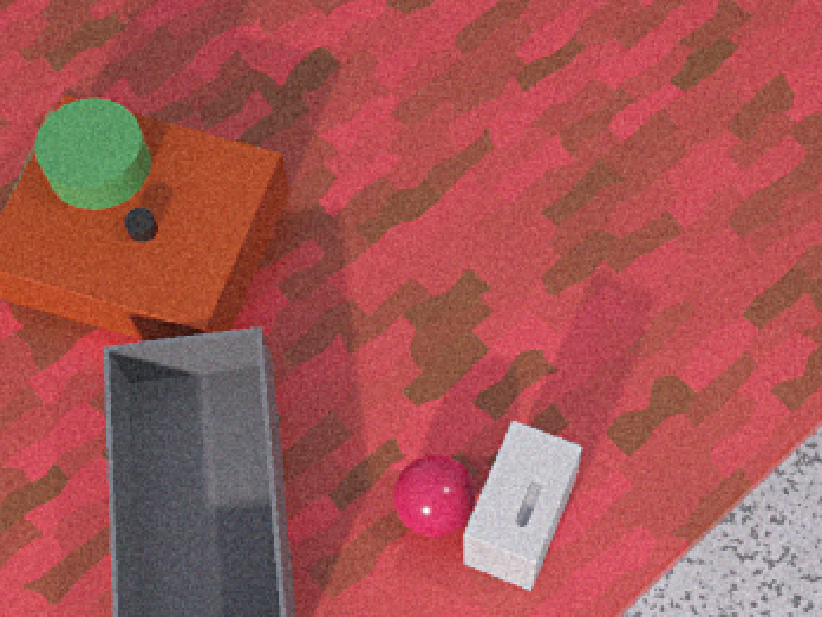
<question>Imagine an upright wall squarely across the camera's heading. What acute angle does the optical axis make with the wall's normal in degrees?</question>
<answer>Around 64°</answer>
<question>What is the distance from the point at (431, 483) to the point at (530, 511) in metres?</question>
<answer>Around 0.05 metres</answer>
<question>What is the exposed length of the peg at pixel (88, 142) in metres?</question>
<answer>Around 0.02 metres</answer>
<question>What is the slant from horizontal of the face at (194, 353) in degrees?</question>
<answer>Around 90°</answer>
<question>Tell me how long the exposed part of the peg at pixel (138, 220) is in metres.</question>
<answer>Around 0.01 metres</answer>
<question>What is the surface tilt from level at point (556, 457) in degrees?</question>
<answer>Around 0°</answer>
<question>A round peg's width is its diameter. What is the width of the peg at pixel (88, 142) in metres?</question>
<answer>Around 0.05 metres</answer>
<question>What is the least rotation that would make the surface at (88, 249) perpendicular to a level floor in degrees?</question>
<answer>Around 90°</answer>
